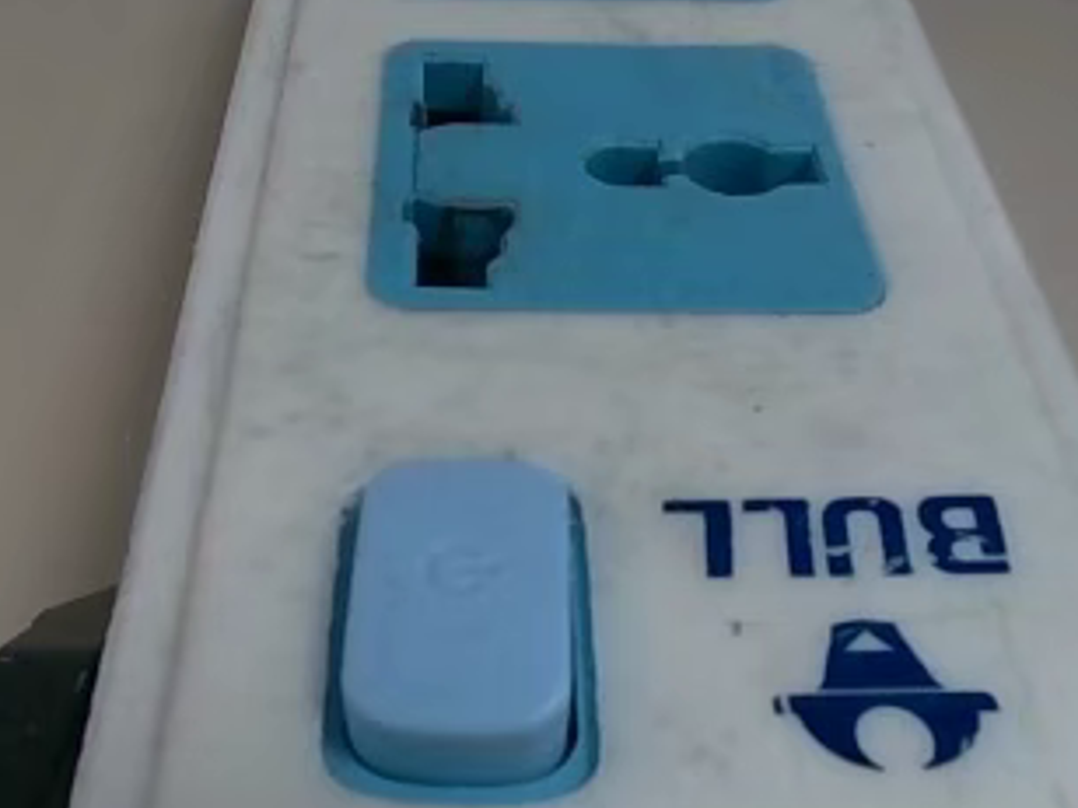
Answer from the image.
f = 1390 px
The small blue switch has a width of 0.4 inches.
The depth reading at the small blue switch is 2.7 inches.
